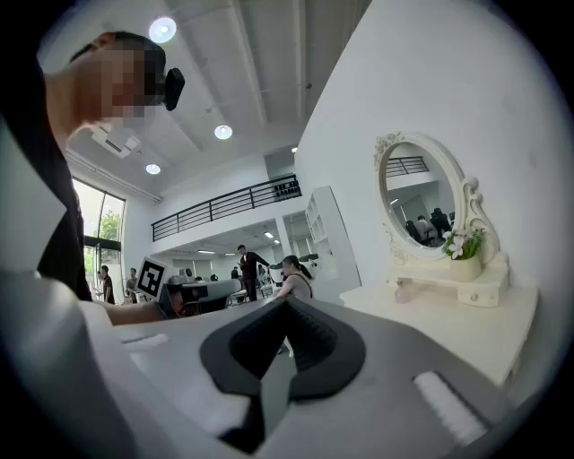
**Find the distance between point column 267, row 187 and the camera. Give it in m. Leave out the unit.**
4.14

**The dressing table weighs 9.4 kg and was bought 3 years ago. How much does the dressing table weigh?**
9.4 kg

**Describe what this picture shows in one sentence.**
A fisheye view past dark gripper jaws shows a cream dressing table with an oval mirror and a potted plant, a person close by on the left, and other people farther back in a bright room with a railed balcony.

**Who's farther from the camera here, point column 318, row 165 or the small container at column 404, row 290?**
point column 318, row 165

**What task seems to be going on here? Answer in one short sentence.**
Someone seems to be using a gripper at a white dressing table, perhaps to handle the things on it.

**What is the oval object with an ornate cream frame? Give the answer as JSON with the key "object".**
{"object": "mirror"}

